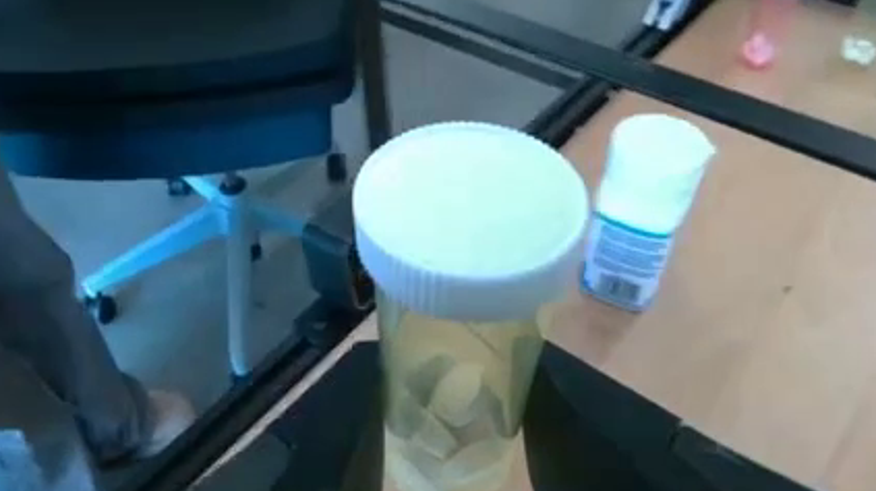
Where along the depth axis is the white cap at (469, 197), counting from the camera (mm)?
79mm
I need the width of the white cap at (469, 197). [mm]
26mm
